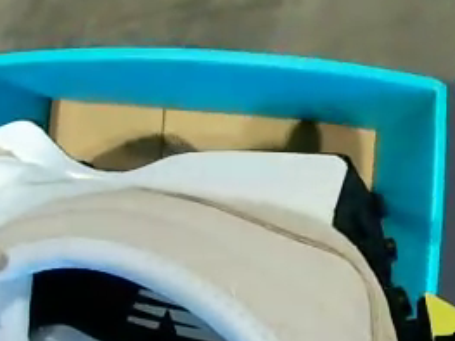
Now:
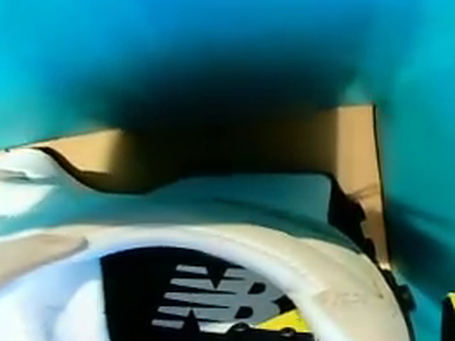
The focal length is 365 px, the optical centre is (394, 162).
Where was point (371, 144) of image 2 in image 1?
[372, 151]
